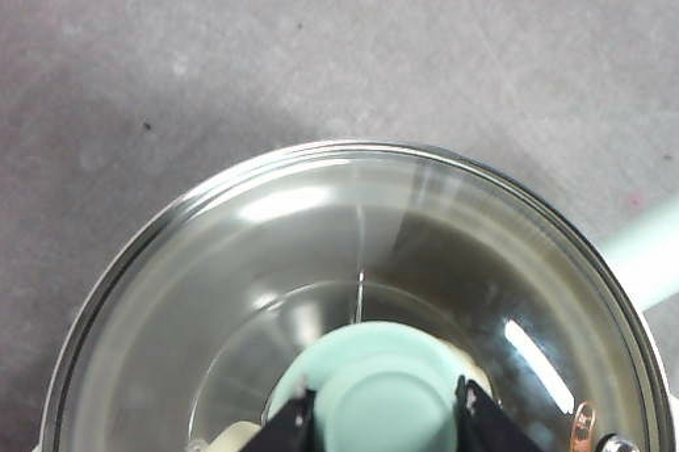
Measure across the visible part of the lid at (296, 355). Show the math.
Real span ≈ 15.1 cm
Endpoints: (62, 351), (659, 363)
Apparent span = √((659 − 62)² + (363 − 351)²) = 597 px
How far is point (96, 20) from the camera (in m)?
0.33
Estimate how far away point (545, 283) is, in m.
0.17
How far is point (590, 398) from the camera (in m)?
0.16
